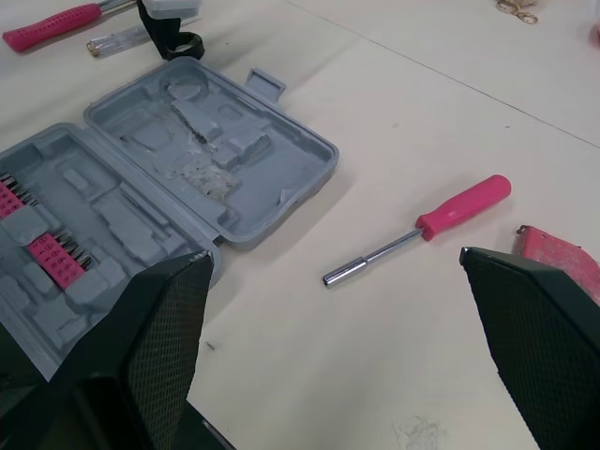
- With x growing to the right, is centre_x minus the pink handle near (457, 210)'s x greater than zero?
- No.
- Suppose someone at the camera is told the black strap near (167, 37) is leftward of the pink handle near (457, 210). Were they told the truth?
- Yes.
